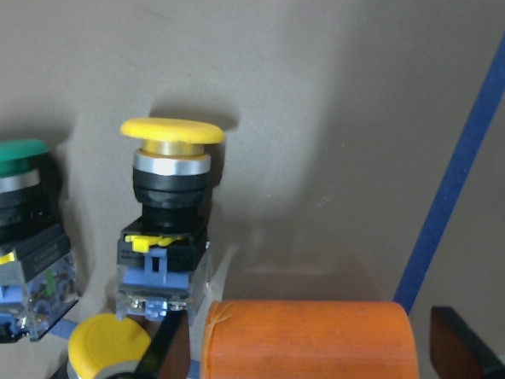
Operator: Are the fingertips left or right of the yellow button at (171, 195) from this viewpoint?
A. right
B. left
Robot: A
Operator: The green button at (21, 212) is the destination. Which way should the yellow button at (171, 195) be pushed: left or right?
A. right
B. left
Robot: B
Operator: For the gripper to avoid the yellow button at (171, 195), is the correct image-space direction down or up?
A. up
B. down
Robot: B
